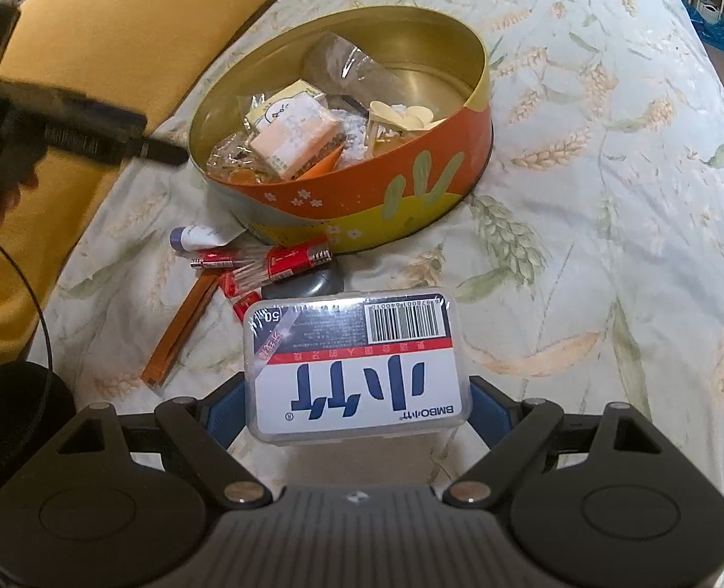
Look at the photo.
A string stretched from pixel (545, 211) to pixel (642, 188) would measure 91 mm.
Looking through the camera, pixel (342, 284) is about 275 mm away.
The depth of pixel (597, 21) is 342 mm.
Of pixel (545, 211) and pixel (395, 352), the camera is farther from pixel (545, 211).
